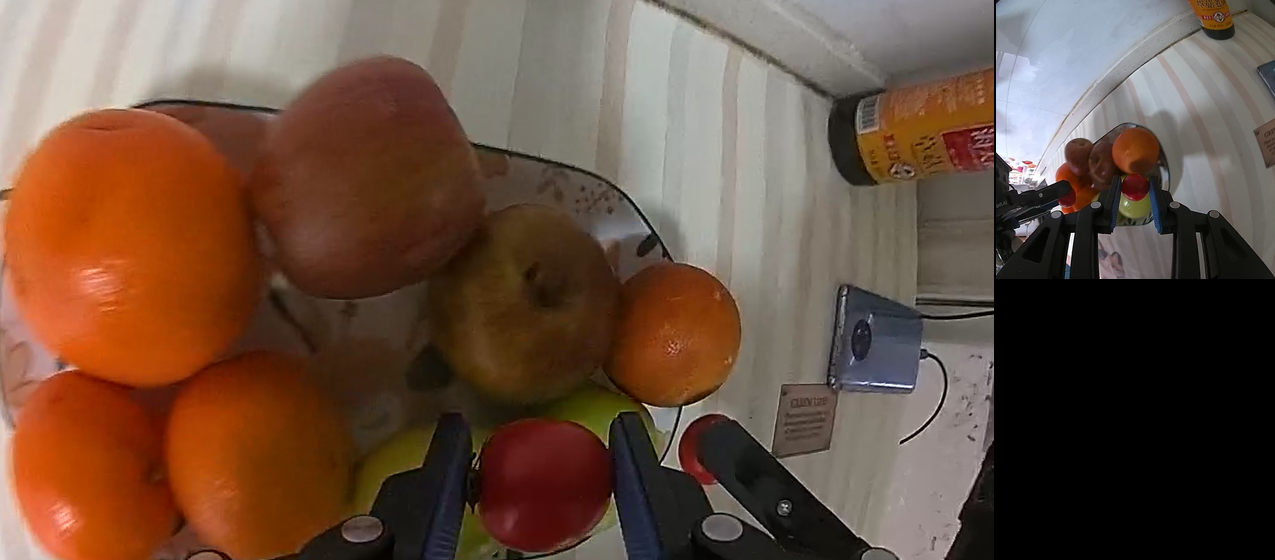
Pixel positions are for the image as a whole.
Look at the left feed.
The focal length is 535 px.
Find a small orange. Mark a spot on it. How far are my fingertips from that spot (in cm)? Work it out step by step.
Where the fingertips would meet: at (534, 426), depth ≈ 13.1 cm
Small orange: at (672, 334), depth ≈ 17.7 cm
Forward = object depth - fingertip depth = 17.7 - 13.1 = 4.6 cm
Right of the fingertips ≈ 4.7 cm
Down from the fingertips ≈ -1.9 cm
Total distance = √(forward² + right² + down²) = √(4.6² + 4.7² + (-1.9)²) = 6.8 cm
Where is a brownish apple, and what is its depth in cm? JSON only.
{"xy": [525, 304], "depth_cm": 15.7}
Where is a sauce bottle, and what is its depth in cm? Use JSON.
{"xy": [966, 122], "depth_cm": 23.1}
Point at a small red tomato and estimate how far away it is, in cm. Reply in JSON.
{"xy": [547, 482], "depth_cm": 10.3}
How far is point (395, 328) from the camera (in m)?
0.195
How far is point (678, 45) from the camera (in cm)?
26.5
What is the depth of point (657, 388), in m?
0.184
